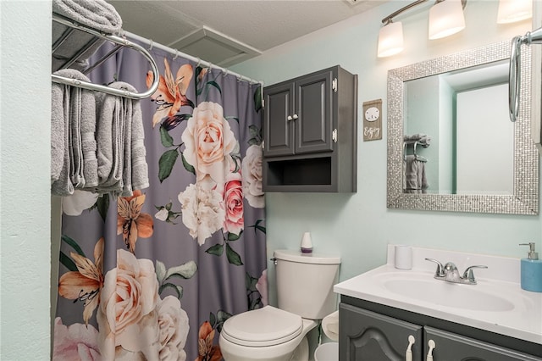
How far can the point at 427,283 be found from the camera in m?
1.38

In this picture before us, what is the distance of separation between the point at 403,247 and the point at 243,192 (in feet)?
3.50

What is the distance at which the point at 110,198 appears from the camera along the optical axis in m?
1.45

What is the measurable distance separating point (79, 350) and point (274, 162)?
1.45 meters

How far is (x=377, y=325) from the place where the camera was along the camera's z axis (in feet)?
3.78

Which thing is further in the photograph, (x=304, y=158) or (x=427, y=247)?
(x=304, y=158)

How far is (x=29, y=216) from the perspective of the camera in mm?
521

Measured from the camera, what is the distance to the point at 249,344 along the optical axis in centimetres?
149

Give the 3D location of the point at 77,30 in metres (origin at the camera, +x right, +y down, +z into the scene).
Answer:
(-0.47, -0.36, 0.75)

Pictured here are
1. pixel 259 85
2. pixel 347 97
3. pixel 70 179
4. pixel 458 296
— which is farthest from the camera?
pixel 259 85

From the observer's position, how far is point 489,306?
120 cm

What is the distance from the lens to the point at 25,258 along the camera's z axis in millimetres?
515

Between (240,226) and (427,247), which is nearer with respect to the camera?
(427,247)

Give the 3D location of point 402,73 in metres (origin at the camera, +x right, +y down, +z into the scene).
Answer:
(0.70, -0.57, 1.65)

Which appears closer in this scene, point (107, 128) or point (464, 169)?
point (107, 128)

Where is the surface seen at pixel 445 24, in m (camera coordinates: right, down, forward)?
(0.81, -0.72, 1.45)

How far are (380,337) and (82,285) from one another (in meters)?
1.30

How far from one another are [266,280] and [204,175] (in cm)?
89

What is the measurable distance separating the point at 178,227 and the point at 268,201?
0.75 m

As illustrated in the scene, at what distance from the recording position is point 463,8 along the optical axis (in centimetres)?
146

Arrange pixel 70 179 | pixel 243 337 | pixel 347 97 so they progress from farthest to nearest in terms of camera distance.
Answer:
pixel 347 97 > pixel 243 337 > pixel 70 179

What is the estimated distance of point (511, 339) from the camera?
905mm

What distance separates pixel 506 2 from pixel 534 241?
1.01 m
